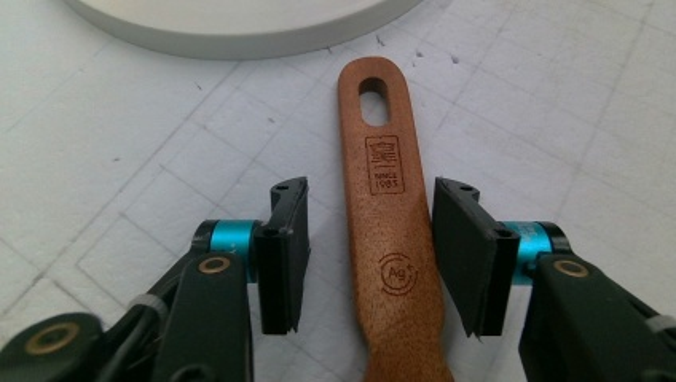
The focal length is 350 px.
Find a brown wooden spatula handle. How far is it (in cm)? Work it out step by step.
Pixel: (396, 276)
Opposite edges: (349, 226), (428, 216)
Apparent size = √((428 - 349)² + (226 - 216)²) = 80 px
Physical size ≈ 2.4 cm
Depth = focal length × physical size / apparent size = 350 × 2.4 / 80 = 10.5 cm
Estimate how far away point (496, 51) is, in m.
0.136
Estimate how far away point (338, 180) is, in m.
0.116
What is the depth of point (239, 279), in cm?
6.2
